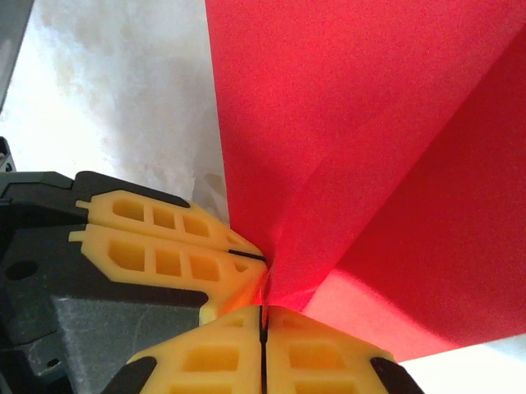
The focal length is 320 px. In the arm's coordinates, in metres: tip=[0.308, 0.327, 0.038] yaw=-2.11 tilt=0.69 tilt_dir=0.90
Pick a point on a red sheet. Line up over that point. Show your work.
Red sheet: at (337, 92)
Where the gripper would land: (297, 294)
Offset right in the picture ≈ 0.005 m
Offset up in the picture ≈ 0.062 m
Picture right, in the arm's axes = (cos(yaw), sin(yaw)) = (cos(-2.11), sin(-2.11)) = (-0.513, -0.858)
Picture up, in the arm's axes = (-sin(yaw), cos(yaw)) = (0.858, -0.513)
Move = offset right · picture right + offset up · picture up = 0.005 · (-0.513, -0.858) + 0.062 · (0.858, -0.513) = (0.051, -0.036) m
Goal = tip + move = (0.308, 0.327) + (0.051, -0.036) = (0.359, 0.291) m
Length of the move = √(0.051² + (-0.036)²) = 0.062 m
Lined up before the move (within 0.02 m)? 0.062 ≥ 0.02, so no
